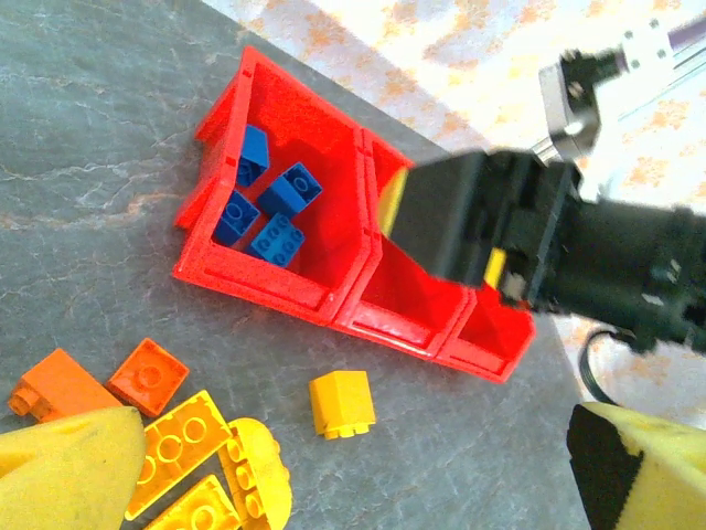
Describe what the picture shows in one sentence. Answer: Blue toy bricks sit in a red divided bin on a grey surface, with orange and yellow bricks lying outside it and a black robot arm reaching over the bin.
Of pixel 557,340 and pixel 650,257, which sits deeper in the scene? Answer: Pixel 557,340
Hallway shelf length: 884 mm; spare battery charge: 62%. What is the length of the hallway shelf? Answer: 884 mm
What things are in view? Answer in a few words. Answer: Toy bricks, a red bin, robot arm, gripper fingers, grey surface, patterned cloth
Distance of the yellow cube @ 341,403 from the lens (centimetres)? Answer: 29.9 cm
How much more distant than pixel 558,120 is pixel 479,388 (centimetres)? Answer: 28.0 cm
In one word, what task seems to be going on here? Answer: Sorting
